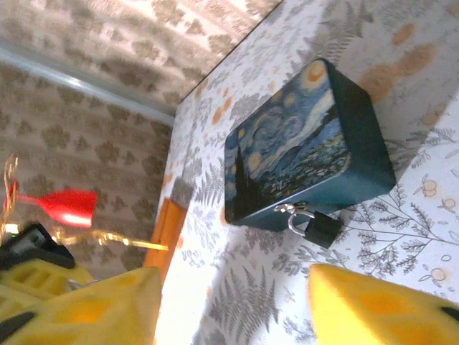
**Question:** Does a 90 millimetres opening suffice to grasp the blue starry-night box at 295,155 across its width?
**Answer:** Nope.

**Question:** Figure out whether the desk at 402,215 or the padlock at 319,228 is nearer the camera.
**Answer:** The desk.

